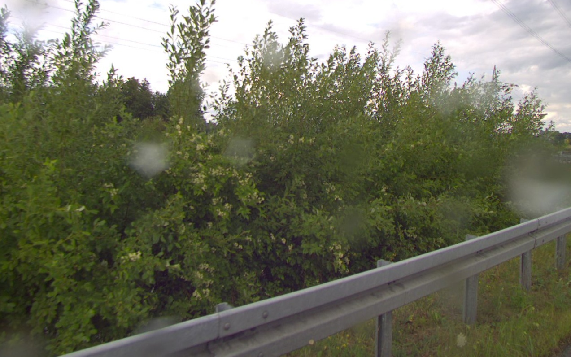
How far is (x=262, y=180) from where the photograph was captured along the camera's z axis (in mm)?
5511

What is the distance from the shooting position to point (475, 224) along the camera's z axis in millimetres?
8691

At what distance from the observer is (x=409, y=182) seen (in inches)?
250

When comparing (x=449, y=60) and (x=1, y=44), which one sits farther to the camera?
(x=449, y=60)

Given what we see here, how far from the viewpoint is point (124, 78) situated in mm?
6215

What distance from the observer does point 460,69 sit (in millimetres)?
9813

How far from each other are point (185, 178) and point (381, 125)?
3.52 metres

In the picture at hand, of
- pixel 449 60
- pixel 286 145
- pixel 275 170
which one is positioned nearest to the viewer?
pixel 286 145

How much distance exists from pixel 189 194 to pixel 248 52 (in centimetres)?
420

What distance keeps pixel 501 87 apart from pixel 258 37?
7140mm

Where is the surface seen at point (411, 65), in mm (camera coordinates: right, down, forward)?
(2289, -1982, 8146)

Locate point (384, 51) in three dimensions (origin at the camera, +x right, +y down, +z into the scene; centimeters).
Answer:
(181, -224, 814)

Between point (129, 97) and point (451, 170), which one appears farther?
point (451, 170)

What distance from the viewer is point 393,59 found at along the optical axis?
317 inches

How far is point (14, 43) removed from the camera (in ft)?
18.3

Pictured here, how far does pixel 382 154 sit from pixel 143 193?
291cm

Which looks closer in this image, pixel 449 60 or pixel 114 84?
pixel 114 84

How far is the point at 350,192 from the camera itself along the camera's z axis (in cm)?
542

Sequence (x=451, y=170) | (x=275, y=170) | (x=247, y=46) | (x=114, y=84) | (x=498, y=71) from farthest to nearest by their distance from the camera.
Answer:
1. (x=498, y=71)
2. (x=247, y=46)
3. (x=451, y=170)
4. (x=114, y=84)
5. (x=275, y=170)

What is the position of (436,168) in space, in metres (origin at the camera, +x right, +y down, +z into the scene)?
(2.43, -0.15, 7.35)

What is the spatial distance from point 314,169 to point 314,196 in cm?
34

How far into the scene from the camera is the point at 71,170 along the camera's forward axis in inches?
149

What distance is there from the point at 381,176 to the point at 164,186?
2833mm
